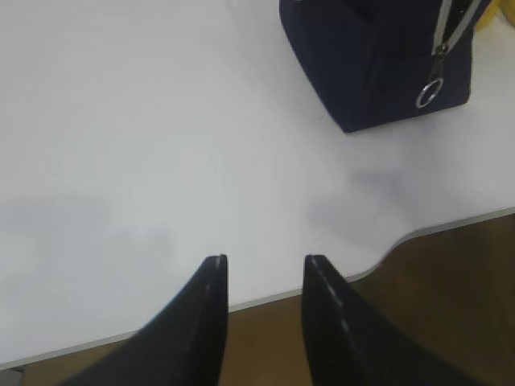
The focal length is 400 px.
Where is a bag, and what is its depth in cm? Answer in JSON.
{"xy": [381, 60], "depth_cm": 32.6}
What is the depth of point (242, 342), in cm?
85.3
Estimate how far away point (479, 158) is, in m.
0.359
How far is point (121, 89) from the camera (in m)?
0.431
